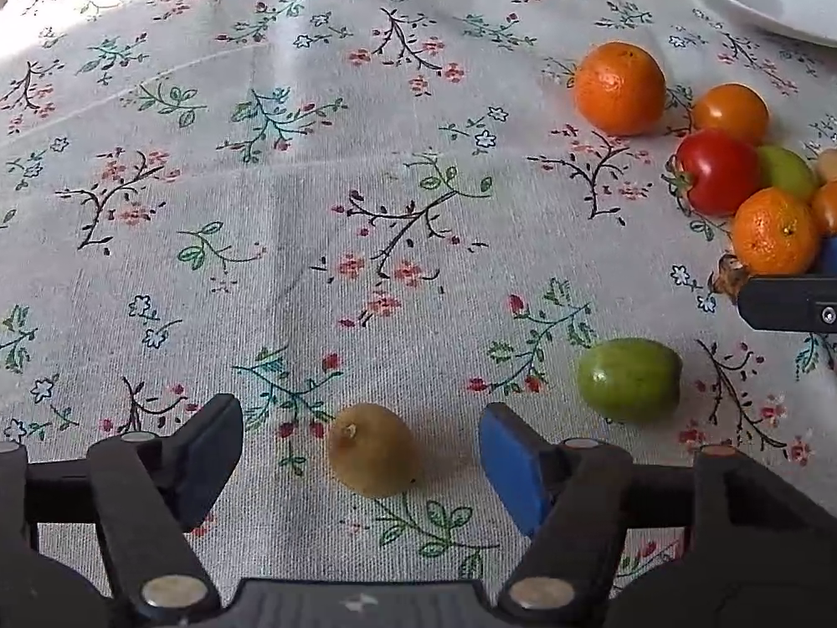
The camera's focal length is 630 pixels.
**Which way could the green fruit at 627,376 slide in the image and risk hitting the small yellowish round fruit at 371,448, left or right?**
left

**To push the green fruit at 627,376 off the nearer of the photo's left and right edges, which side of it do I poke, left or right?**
left

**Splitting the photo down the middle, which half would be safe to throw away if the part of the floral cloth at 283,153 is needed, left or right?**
right

